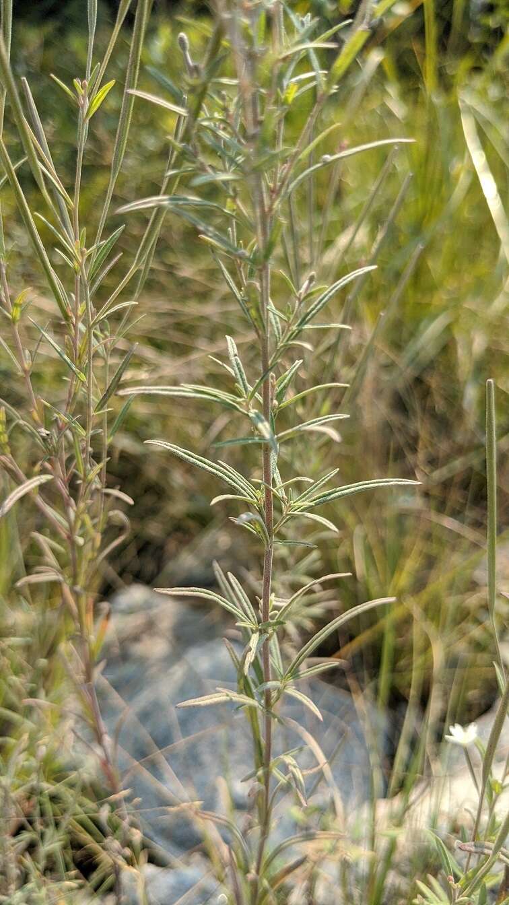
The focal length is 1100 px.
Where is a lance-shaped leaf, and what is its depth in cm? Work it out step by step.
Position in the image: (341, 157)
Endpoints: (286, 188), (412, 139)
Apparent span = sqrt((412 - 286)^2 + (188 - 139)^2) = 135 px
Real span ≈ 4.9 cm
Depth = focal length * real span / apparent span = 1100 * 4.9 / 135 = 39.9 cm
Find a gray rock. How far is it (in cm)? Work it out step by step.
Position in the image: (209, 736)
Endpoints: (108, 666), (349, 805)
Apparent span = sqrt((349 - 108)^2 + (805 - 666)^2) = 278 px
Real span ≈ 18.8 cm
Depth = focal length * real span / apparent span = 1100 * 18.8 / 278 = 74.4 cm
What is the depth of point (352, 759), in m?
0.74
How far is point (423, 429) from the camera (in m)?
0.92
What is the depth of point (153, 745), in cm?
72.0
